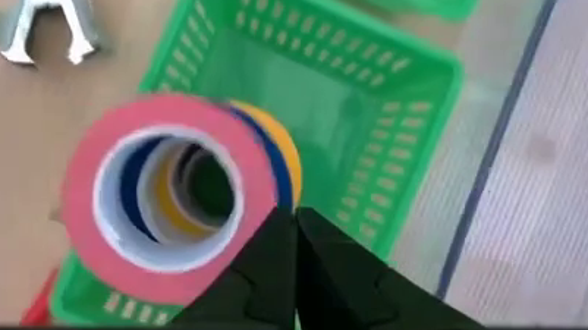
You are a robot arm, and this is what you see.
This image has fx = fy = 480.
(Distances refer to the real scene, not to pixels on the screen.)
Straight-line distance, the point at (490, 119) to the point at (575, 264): 9 centimeters.
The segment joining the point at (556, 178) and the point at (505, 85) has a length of 6 centimeters.
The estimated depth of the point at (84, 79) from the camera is 22 centimeters.
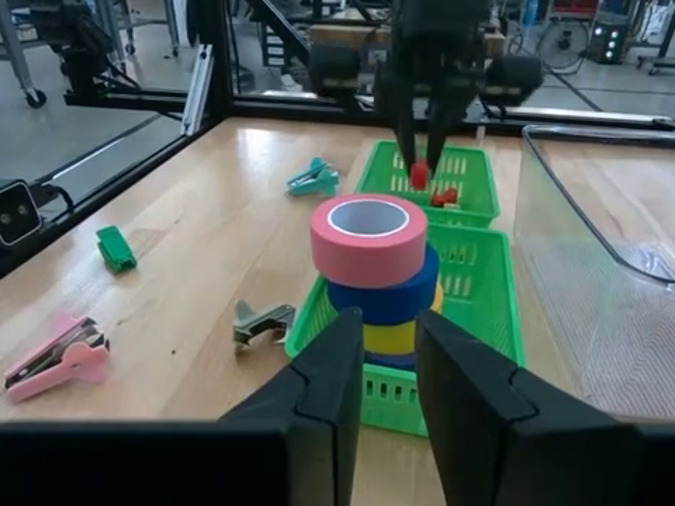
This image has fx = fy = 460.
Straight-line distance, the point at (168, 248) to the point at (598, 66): 596 centimeters.
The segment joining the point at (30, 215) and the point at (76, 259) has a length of 6 centimeters.
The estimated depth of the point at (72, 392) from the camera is 26 centimeters.
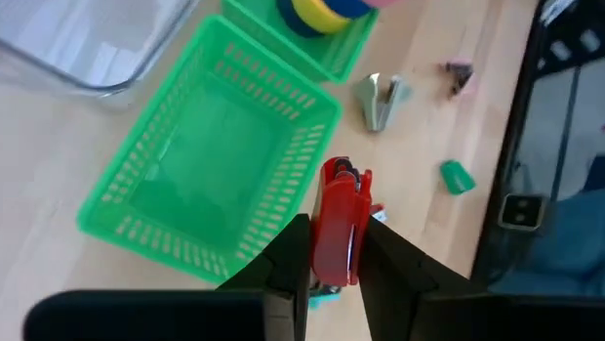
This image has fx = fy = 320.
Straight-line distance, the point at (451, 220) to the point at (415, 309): 36 centimeters.
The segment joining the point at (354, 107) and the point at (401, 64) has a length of 9 centimeters.
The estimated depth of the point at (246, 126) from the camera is 27 centimeters.
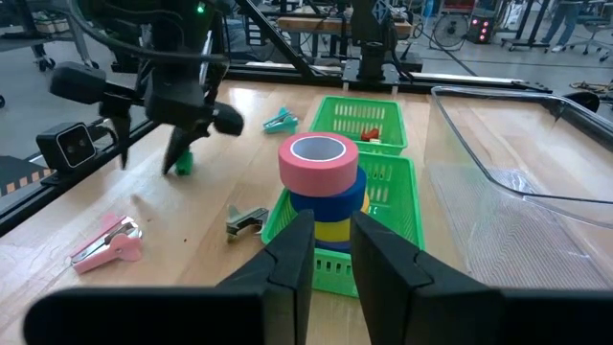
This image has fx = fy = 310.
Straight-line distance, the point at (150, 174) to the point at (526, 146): 54 centimeters.
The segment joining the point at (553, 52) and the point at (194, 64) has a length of 623 centimeters.
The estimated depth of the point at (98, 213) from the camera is 32 centimeters.
